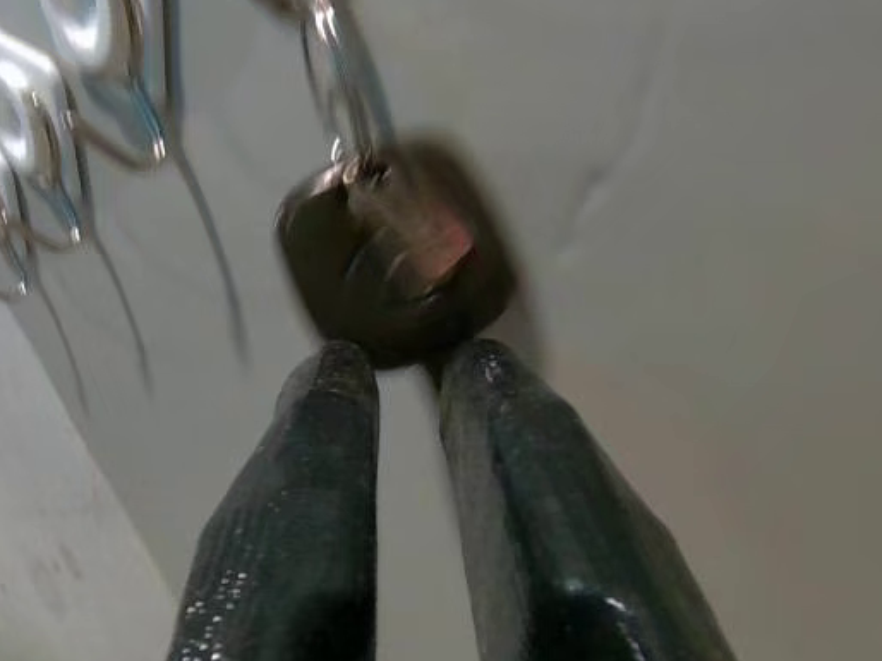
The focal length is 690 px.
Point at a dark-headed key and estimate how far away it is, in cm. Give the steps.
Pixel: (395, 258)
Edges: (356, 159), (435, 355)
Span in pixels = sqrt((435 - 356)^2 + (355 - 159)^2) = 211 px
Physical span: about 3.5 cm
Distance = focal length * physical span / span in pixels = 690 * 3.5 / 211 = 11.4 cm
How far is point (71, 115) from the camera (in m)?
0.175
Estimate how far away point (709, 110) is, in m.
0.076
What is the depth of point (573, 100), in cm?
8.6
